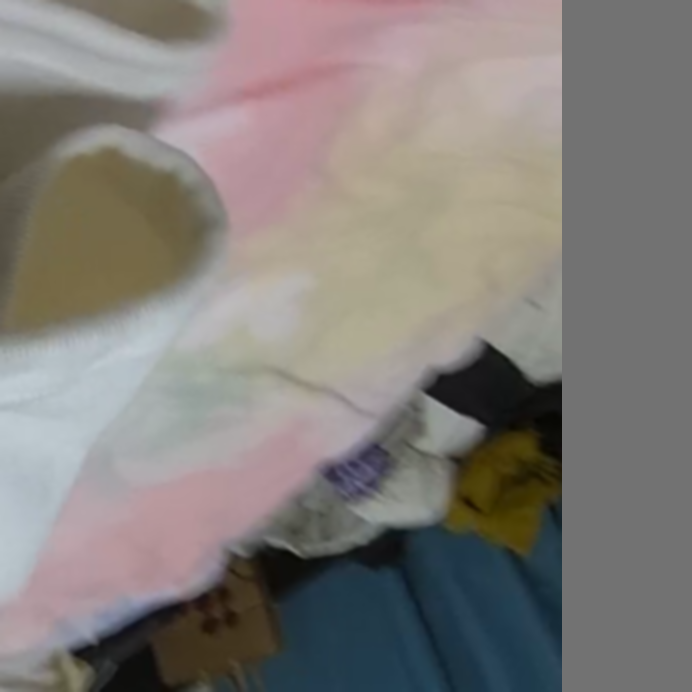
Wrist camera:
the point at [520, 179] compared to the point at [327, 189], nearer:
the point at [327, 189]
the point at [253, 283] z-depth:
37.3 centimeters
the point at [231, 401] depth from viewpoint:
48.4 centimeters
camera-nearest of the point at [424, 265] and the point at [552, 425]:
the point at [424, 265]
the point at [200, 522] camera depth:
62.9 centimeters
